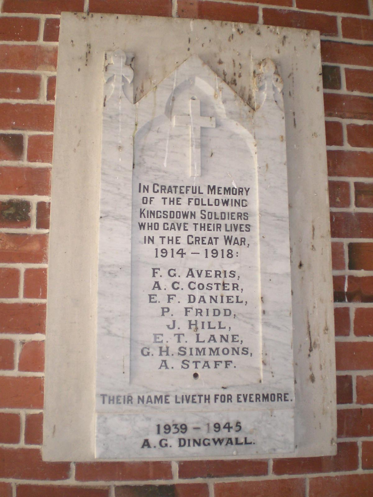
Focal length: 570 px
est. distance the carved cross at 194,133 to the white marble plaque at 194,268 = 1 foot
the white marble plaque length = 3 feet
3D dist the red brick at 123,471 to the decorative scroll carving at 119,76 = 3 feet
distance camera to the red brick at 123,471 = 5 feet
